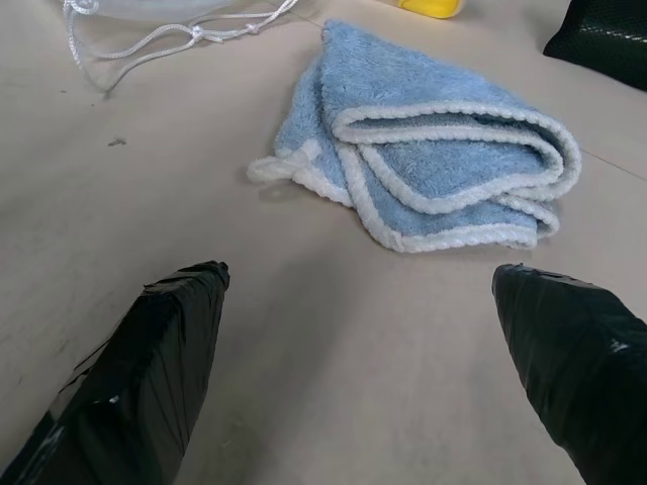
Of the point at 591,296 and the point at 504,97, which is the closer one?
the point at 591,296

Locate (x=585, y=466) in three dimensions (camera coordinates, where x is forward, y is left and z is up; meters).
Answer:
(0.067, -0.045, -0.038)

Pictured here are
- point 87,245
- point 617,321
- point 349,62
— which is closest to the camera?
point 617,321

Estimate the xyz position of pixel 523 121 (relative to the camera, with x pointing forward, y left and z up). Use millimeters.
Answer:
(202, -104, 62)

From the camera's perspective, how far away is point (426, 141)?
20.3 cm

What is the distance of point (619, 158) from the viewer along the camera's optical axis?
0.28 m

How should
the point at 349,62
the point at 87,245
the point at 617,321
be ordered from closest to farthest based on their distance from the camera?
the point at 617,321
the point at 87,245
the point at 349,62

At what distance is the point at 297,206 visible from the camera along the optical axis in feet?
0.65

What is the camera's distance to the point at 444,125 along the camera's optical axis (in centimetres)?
20.3

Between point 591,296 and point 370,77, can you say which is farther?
point 370,77

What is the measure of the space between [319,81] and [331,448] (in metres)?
0.19

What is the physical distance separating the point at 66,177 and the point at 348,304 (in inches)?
5.71

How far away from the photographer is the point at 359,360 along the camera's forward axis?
0.15 m

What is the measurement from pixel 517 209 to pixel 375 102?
89mm

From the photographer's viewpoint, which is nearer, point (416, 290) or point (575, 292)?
point (575, 292)

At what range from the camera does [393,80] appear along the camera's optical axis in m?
0.22

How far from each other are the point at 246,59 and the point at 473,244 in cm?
20.0

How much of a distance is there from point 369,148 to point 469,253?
0.07 metres

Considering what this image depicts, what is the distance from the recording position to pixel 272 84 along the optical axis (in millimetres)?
265

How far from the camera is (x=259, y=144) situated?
224 mm

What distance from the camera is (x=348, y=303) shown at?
6.61 inches

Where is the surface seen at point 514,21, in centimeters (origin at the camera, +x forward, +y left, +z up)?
(41.3, -20.4, 23.1)

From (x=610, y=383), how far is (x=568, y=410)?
0.01m
